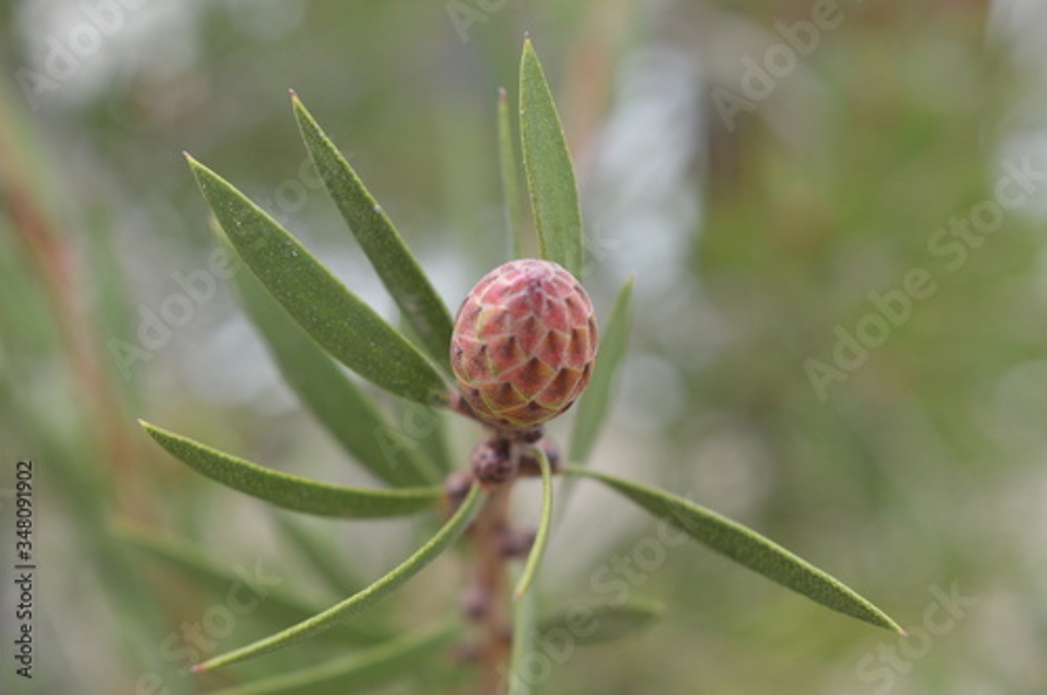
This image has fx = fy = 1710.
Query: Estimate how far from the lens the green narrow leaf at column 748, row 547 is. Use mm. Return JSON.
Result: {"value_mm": 176}
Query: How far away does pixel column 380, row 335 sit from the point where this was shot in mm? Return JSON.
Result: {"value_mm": 183}
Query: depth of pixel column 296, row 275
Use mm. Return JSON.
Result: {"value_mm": 175}
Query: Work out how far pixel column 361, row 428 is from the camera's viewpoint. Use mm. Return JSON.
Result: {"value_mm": 213}
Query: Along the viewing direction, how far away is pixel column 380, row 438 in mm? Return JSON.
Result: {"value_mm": 213}
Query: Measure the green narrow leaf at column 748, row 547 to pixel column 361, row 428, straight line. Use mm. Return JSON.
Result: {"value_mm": 58}
